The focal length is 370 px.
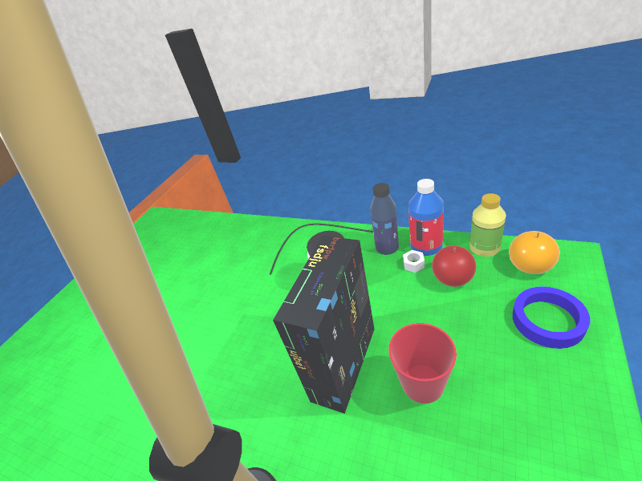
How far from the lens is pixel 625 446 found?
445 millimetres

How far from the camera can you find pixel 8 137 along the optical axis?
0.189 meters

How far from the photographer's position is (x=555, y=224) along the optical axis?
1651 millimetres

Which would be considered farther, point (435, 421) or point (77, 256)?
point (435, 421)

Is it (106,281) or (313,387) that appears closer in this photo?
(106,281)

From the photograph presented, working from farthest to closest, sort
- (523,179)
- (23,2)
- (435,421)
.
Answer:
1. (523,179)
2. (435,421)
3. (23,2)

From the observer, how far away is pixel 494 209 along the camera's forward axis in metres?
0.654

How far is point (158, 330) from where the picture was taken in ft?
0.868

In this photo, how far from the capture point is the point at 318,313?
0.420 metres

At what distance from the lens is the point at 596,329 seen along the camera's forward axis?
56.0cm

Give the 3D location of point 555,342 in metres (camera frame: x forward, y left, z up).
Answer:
(0.542, -0.347, -0.151)

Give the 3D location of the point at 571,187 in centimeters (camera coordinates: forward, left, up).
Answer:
(181.1, -123.8, 25.9)

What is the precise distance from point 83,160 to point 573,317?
672 mm

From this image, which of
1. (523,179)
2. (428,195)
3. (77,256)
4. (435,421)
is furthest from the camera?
(523,179)

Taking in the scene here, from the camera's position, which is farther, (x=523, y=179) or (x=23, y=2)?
(x=523, y=179)

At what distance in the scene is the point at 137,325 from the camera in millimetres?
252

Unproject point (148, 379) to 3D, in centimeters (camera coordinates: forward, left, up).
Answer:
(27.1, 12.8, -10.3)

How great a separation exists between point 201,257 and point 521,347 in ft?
2.243

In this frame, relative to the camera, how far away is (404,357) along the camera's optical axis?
21.61 inches

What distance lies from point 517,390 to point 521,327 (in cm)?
10.0

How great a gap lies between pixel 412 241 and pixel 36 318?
85.1cm

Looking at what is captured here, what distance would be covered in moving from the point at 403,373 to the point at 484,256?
0.350 meters

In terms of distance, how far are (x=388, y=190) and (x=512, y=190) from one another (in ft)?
4.879
